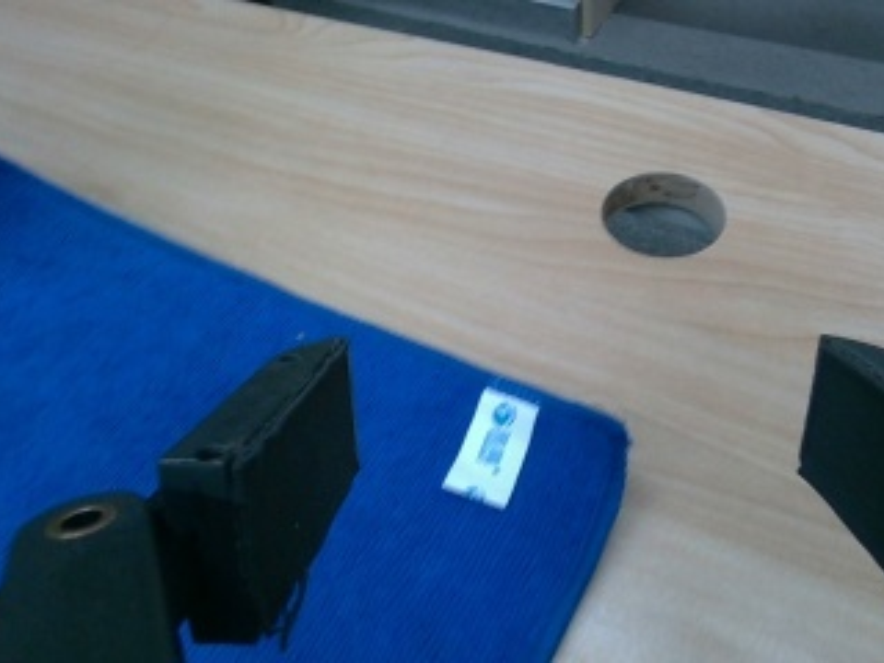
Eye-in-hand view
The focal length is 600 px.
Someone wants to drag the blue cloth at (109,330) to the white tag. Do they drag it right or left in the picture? right
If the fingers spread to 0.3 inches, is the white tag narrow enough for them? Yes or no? No
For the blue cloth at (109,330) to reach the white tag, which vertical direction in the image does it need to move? down
